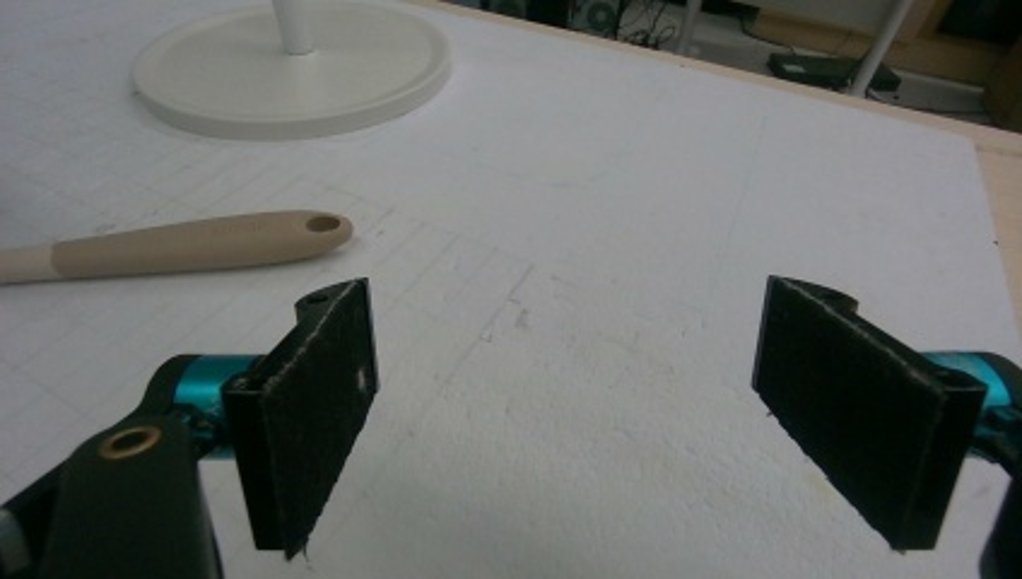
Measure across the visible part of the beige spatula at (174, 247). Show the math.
True span ≈ 1.9 cm
Opposite edges: (172, 225), (177, 271)
Span in the image = √((177 - 172)² + (271 - 225)²) = 46 px
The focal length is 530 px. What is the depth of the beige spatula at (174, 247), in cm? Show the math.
Distance = focal length × true span / span in the image = 530 × 1.9 / 46 = 21.9 cm
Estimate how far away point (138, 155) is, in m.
0.28
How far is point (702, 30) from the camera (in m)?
2.28
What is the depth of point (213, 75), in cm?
33.1
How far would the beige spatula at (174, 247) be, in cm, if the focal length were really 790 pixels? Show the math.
Distance = focal length × true span / span in the image = 790 × 1.9 / 46 = 32.6 cm
